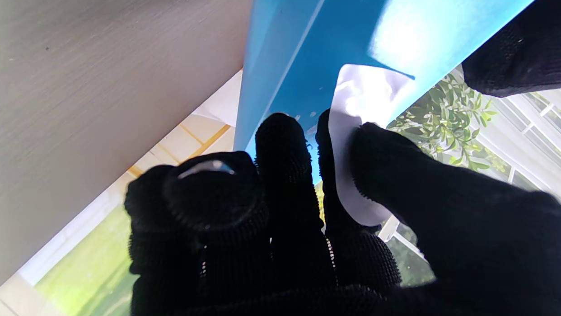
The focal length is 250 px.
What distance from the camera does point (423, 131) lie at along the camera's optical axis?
0.518m

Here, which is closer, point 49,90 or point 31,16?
point 31,16

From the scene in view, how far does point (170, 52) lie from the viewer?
296 mm

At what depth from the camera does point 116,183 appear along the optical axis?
1.452 feet

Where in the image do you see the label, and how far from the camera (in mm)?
(342, 128), 98 mm

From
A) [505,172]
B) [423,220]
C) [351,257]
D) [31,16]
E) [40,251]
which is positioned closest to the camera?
[423,220]

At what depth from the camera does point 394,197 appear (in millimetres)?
73

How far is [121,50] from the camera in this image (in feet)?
0.766

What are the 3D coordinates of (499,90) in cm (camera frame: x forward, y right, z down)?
(10.3, 9.6, -3.0)

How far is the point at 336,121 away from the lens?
0.322 feet

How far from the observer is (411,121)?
521 mm

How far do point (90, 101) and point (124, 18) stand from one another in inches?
3.65

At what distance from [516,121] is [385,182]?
2.349 ft

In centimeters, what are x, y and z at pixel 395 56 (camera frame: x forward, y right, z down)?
(9.6, 4.6, -4.0)

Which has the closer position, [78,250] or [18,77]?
[18,77]

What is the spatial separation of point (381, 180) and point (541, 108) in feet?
2.621

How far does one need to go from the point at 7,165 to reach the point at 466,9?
34.2 centimetres

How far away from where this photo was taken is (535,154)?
540mm
